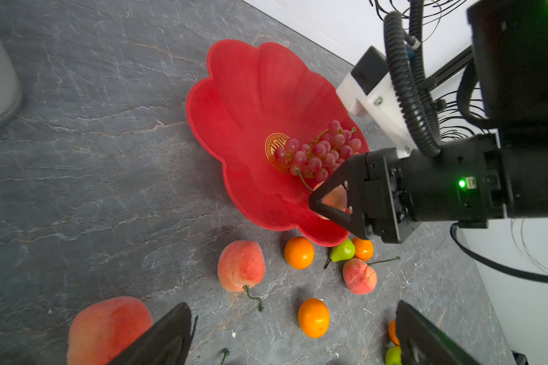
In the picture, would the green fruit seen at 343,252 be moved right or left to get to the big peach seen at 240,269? left
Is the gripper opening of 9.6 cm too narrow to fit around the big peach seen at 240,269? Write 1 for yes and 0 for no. 0
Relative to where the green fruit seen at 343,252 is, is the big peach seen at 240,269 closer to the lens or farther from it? closer
